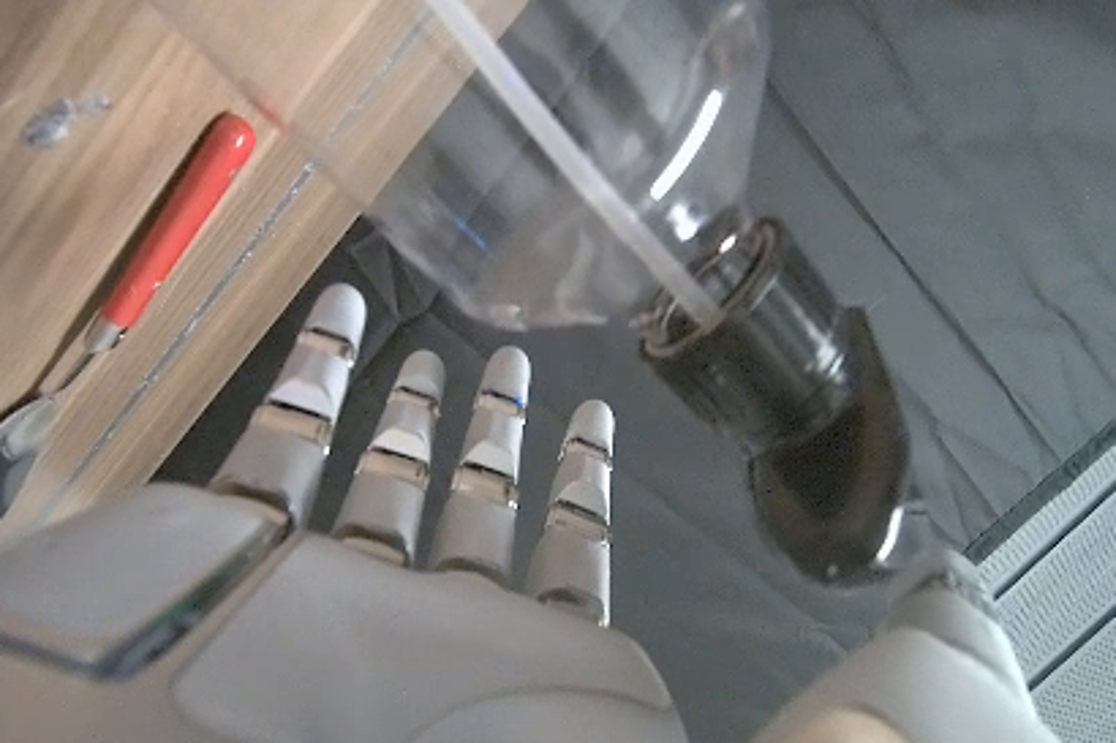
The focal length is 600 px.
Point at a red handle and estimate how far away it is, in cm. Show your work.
Position in the image: (227, 145)
Opposite edges: (118, 328), (241, 120)
Size in pixels = sqrt((241 - 118)^2 + (328 - 120)^2) = 242 px
Physical size: about 8.6 cm
Distance from the camera = focal length * physical size / size in pixels = 600 * 8.6 / 242 = 21.3 cm
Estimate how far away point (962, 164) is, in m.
0.659
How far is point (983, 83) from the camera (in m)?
0.633
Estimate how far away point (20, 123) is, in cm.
13.5
